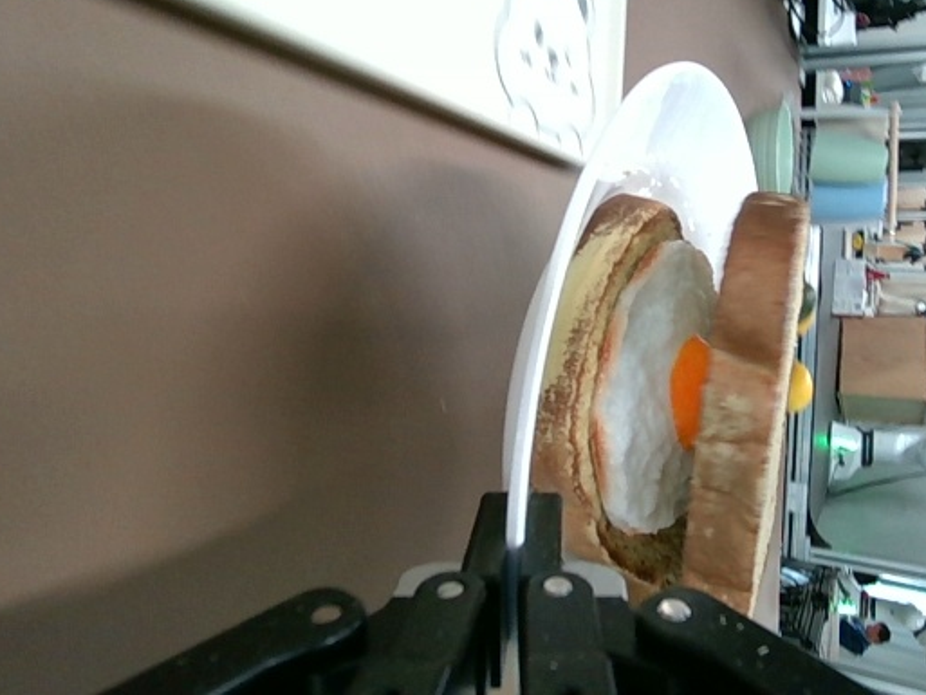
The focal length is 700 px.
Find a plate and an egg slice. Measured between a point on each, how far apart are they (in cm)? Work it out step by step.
Plate: at (675, 148), depth ~ 23.5 cm
Egg slice: at (663, 311), depth ~ 19.5 cm
Difference in the image plane ~ 5.3 cm
Depth difference = 23.5 - 19.5 = 4.0 cm
Total distance = sqrt(difference in the image plane**2 + depth difference**2) = sqrt(5.3**2 + 4.0**2) = 6.6 cm
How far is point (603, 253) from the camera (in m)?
0.191
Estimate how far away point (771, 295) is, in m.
0.169
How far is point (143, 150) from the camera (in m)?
0.168
